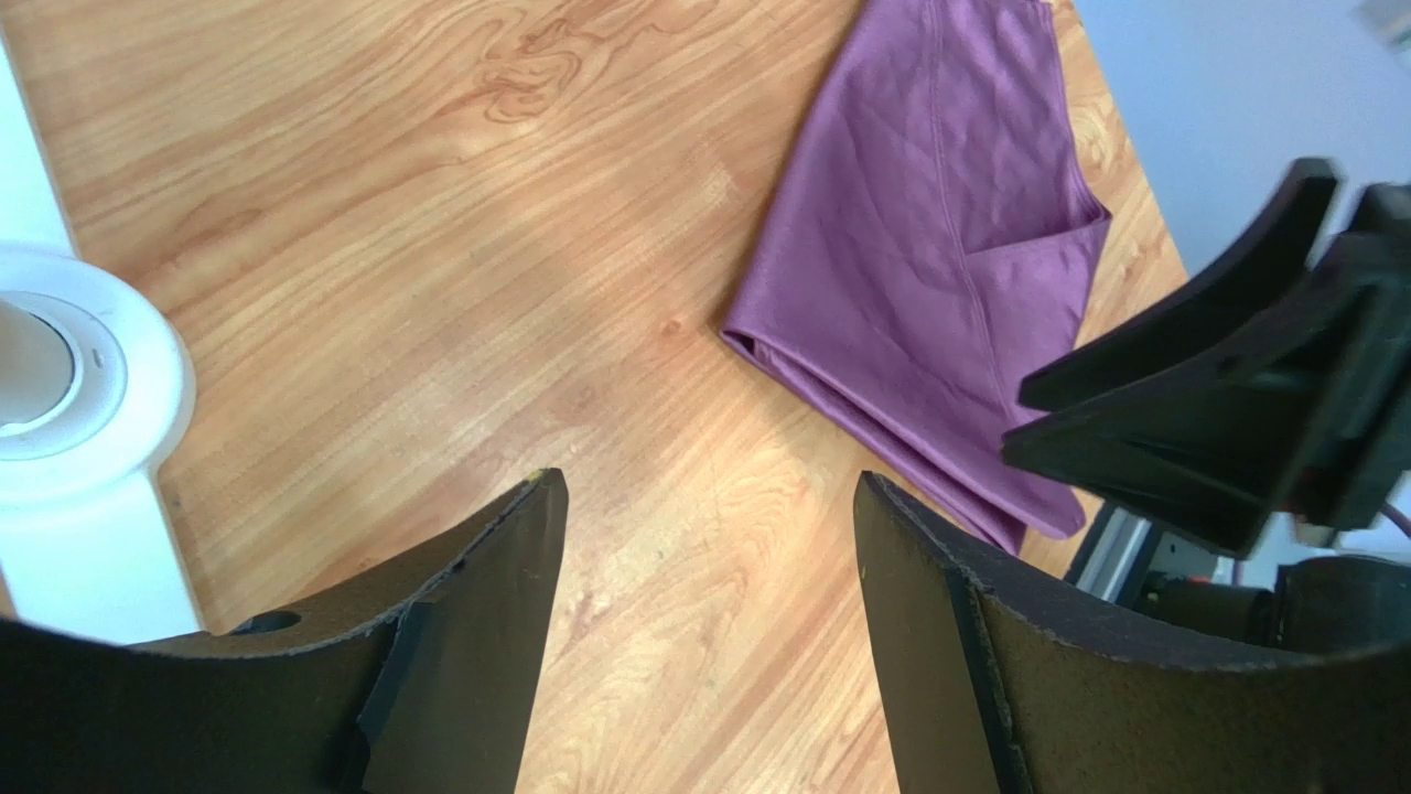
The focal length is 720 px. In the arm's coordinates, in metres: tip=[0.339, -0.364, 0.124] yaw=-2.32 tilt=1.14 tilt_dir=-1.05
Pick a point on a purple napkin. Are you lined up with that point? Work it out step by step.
Purple napkin: at (913, 299)
Going straight down, the gripper lands at: (535, 506)
Offset right in the picture: about 0.187 m
Offset up in the picture: about 0.107 m
Picture right, in the arm's axes = (cos(yaw), sin(yaw)) = (cos(-2.32), sin(-2.32)) = (-0.681, -0.732)
Picture up, in the arm's axes = (-sin(yaw), cos(yaw)) = (0.732, -0.681)
Move = offset right * picture right + offset up * picture up = 0.187 * (-0.681, -0.732) + 0.107 * (0.732, -0.681) = (-0.049, -0.210) m
Goal = tip + move = (0.339, -0.364) + (-0.049, -0.210) = (0.290, -0.574) m
Length of the move = sqrt((-0.049)^2 + (-0.210)^2) = 0.216 m
Lined up (within 0.02 m)? 0.216 >= 0.02, so no
